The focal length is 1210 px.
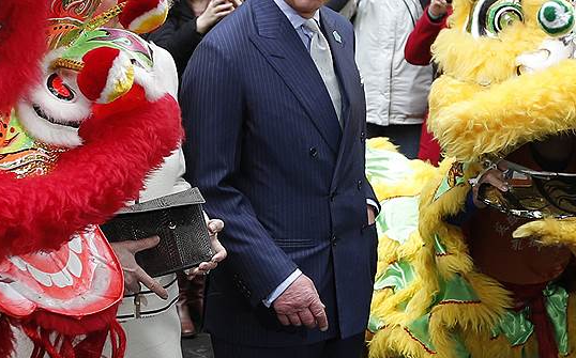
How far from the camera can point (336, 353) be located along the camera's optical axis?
3336 mm

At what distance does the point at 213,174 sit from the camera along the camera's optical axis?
312 cm

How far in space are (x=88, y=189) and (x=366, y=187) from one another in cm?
154

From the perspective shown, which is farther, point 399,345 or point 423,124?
point 423,124

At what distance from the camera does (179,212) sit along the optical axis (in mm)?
2709

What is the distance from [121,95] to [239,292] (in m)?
1.15

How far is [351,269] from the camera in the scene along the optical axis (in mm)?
3312

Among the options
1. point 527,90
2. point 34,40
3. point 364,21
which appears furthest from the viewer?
point 364,21

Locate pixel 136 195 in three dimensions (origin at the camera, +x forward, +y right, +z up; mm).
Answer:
(2159, -271, -29)

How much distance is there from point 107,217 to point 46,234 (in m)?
0.15

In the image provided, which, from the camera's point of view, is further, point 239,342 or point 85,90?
point 239,342

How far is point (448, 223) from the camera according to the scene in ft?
11.7

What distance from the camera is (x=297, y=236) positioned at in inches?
127

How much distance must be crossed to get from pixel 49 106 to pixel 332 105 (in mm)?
1257

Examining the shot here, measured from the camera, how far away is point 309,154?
3.19 metres

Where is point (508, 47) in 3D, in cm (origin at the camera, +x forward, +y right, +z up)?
(325, 59, 35)

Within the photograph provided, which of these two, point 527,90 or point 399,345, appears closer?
point 527,90

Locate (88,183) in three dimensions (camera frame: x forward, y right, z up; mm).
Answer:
(2052, -339, -7)

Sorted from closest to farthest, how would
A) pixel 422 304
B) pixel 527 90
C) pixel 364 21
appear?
pixel 527 90 < pixel 422 304 < pixel 364 21

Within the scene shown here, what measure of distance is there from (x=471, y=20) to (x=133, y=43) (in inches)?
55.8

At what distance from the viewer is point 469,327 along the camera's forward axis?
3.67 meters

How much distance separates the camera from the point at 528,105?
3.02 m

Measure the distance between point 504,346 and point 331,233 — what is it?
0.78 m
